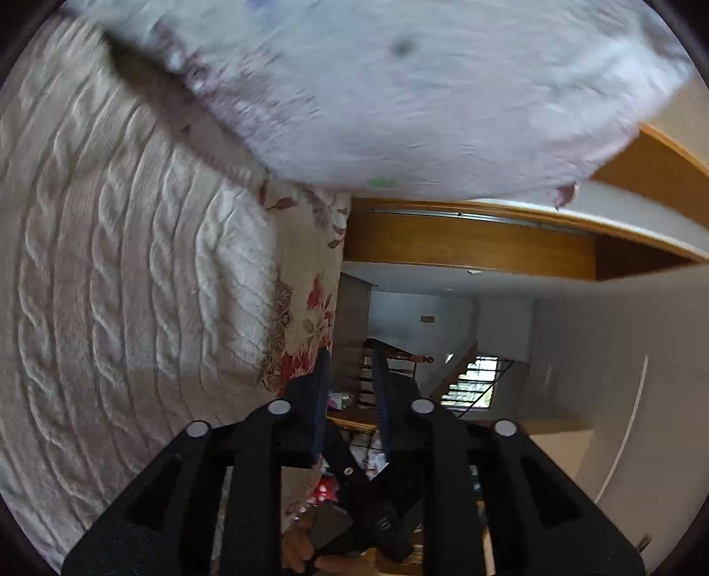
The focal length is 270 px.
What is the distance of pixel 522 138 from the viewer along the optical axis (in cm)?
10.9

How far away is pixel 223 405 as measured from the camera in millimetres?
192

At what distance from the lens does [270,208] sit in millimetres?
241

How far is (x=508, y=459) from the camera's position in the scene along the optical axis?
5.1 centimetres

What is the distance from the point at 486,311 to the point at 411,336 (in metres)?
1.18

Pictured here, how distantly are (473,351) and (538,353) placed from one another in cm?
97.0

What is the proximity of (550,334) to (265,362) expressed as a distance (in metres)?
3.40

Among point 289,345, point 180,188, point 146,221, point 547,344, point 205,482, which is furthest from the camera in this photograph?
point 547,344

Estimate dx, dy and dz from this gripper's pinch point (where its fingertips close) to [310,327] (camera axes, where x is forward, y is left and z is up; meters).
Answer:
(0.223, 0.056, -0.016)

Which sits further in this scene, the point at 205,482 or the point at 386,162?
the point at 386,162

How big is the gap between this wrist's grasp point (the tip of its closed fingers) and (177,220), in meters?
0.13

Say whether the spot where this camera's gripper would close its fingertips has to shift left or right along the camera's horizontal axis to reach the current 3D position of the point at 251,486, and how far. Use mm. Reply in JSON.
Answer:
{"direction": "left", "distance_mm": 23}

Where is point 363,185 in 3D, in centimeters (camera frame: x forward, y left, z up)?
(19.4, -0.8, 7.7)

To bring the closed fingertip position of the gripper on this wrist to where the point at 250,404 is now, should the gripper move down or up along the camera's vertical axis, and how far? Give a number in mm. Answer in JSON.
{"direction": "down", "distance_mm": 76}

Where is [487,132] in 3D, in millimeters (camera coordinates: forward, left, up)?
(108, -68, 79)

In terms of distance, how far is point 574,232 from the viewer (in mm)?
1166

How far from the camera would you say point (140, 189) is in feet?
0.33

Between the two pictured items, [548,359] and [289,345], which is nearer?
[289,345]

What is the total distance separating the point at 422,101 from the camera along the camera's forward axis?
9.2cm

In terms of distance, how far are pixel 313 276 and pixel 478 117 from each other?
0.28 metres

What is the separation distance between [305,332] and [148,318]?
22.9cm

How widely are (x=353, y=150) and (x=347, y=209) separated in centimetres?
33.2

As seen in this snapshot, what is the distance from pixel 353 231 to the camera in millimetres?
1596

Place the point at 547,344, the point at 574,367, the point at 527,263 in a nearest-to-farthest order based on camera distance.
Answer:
1. the point at 527,263
2. the point at 574,367
3. the point at 547,344

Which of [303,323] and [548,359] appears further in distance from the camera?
[548,359]

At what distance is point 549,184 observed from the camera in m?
0.18

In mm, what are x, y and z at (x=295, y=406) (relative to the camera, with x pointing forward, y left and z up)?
(80, 18, -38)
